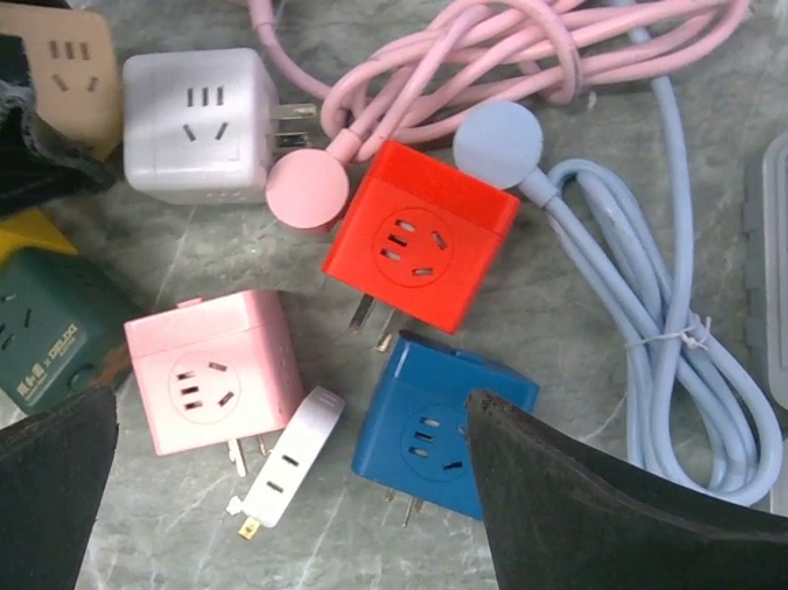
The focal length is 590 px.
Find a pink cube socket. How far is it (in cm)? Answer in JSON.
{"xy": [213, 361], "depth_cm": 24.4}
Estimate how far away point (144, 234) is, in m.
0.31
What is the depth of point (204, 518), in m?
0.31
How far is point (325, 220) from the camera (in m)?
0.25
